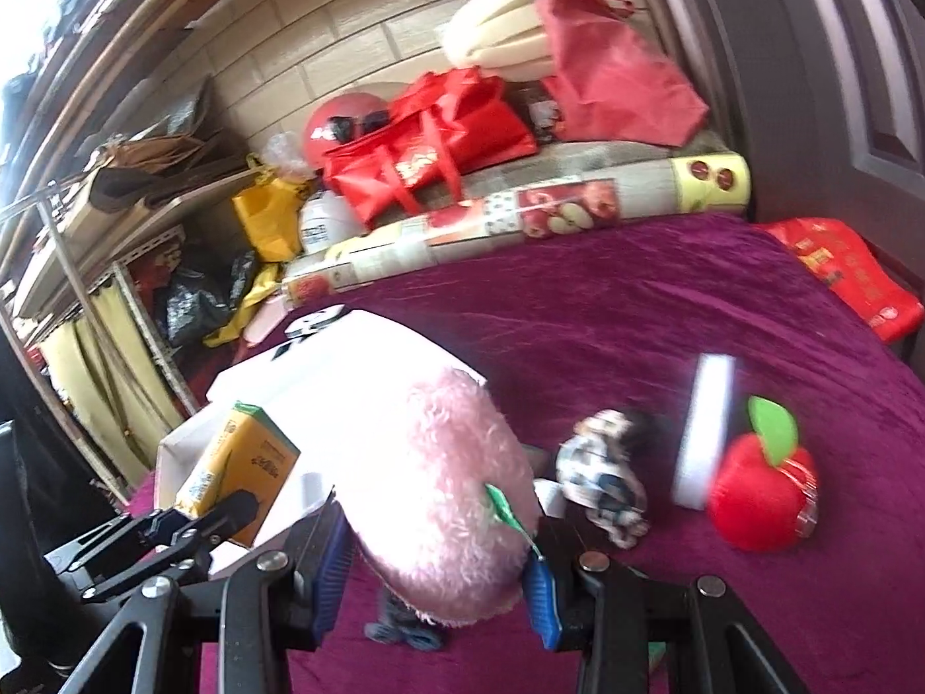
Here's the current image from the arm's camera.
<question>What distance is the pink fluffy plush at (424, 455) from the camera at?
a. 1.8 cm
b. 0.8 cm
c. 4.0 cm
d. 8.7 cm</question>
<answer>d</answer>
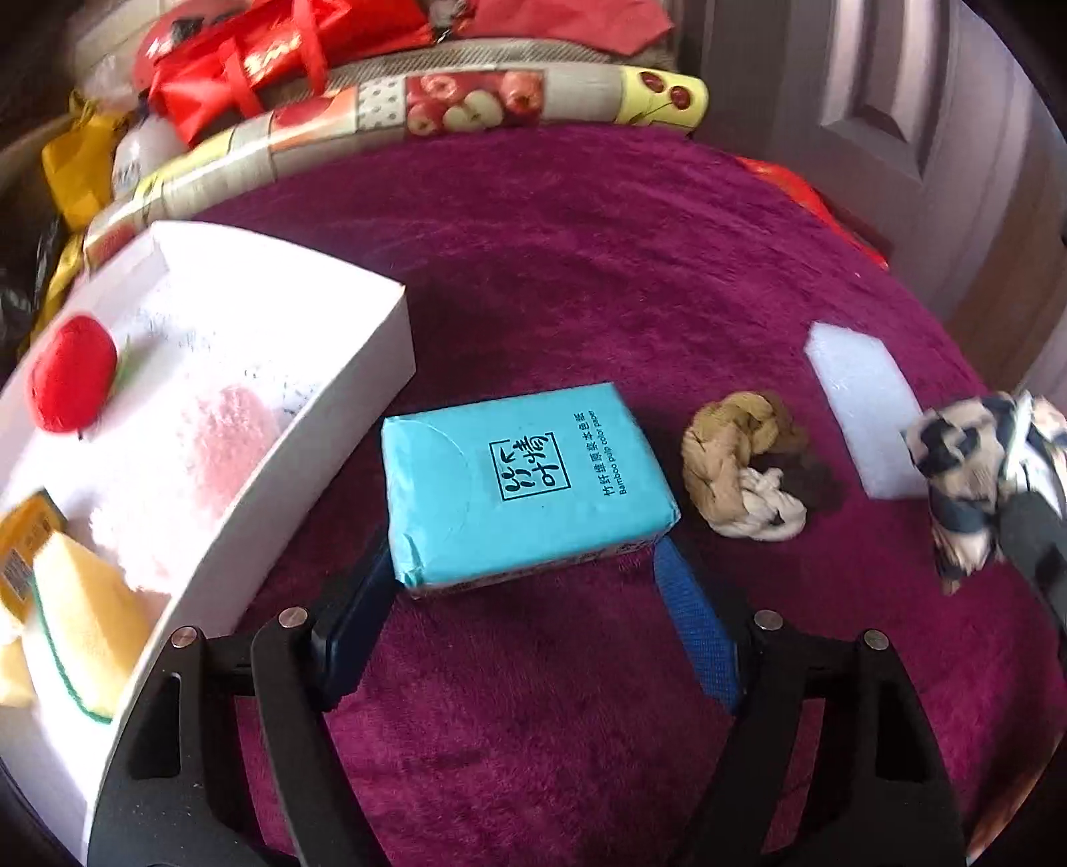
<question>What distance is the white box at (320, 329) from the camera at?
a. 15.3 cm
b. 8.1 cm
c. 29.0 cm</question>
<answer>a</answer>
